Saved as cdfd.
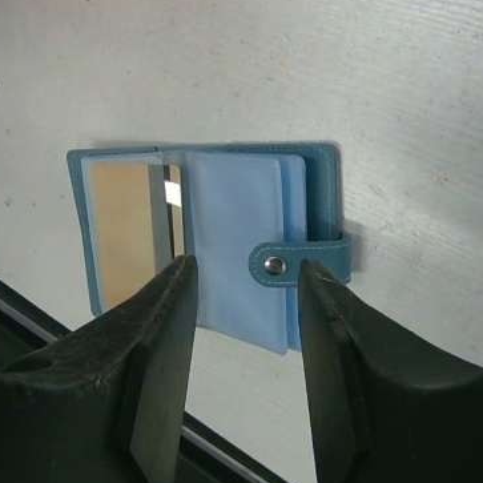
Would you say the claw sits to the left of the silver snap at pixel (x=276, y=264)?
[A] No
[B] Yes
B

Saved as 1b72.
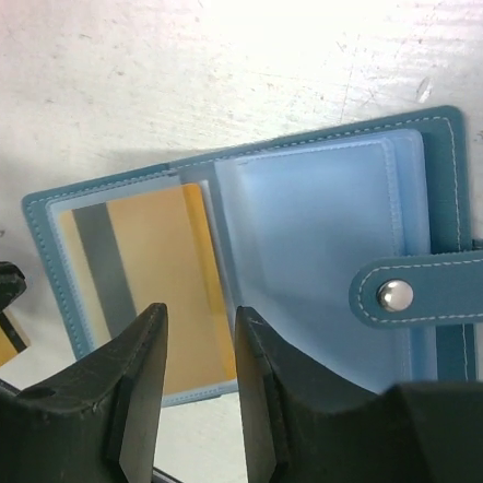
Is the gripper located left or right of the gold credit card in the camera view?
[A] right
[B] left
A

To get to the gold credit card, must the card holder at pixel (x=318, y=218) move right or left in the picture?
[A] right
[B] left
B

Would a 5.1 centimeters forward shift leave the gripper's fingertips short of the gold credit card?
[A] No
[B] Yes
A

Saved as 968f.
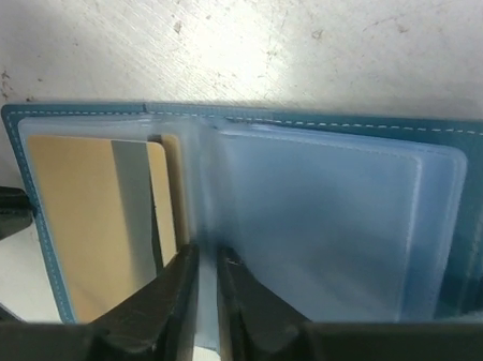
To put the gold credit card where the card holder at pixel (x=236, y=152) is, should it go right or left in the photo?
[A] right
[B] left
A

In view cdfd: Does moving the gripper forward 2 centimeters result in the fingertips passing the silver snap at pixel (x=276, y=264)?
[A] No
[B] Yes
A

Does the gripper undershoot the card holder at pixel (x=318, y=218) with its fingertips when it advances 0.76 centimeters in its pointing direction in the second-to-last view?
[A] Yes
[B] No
A

